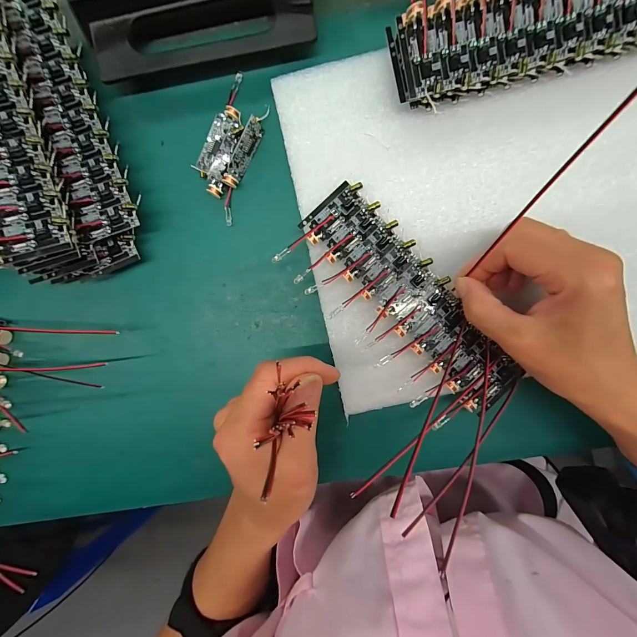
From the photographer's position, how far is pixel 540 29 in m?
0.170

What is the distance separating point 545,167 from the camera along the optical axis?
191 millimetres

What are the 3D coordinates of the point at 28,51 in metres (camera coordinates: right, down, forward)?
(-0.175, -0.162, 0.188)

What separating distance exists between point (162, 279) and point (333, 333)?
0.121 m

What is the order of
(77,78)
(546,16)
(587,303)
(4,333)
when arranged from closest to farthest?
(587,303), (546,16), (77,78), (4,333)

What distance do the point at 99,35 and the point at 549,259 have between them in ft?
0.929

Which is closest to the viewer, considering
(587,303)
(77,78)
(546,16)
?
(587,303)

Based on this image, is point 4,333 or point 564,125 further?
point 4,333

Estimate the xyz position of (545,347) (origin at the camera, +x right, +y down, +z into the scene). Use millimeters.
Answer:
(109, 14, 150)

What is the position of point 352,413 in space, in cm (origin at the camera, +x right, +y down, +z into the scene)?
(2.2, 6.2, 20.5)

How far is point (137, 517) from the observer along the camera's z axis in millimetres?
746

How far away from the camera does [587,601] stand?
15.4cm

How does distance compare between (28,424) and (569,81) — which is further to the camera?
(28,424)

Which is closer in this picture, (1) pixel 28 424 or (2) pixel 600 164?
(2) pixel 600 164

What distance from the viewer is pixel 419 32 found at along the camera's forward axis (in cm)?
17.1

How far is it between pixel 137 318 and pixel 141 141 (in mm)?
116

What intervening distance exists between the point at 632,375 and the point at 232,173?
24.2 cm

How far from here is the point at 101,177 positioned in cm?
19.1

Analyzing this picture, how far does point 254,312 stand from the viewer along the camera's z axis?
0.212 meters

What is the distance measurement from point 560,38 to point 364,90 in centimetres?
10.7

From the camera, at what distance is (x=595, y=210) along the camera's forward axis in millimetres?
191

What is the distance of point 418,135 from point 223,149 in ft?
0.406

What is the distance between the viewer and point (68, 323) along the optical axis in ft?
0.704
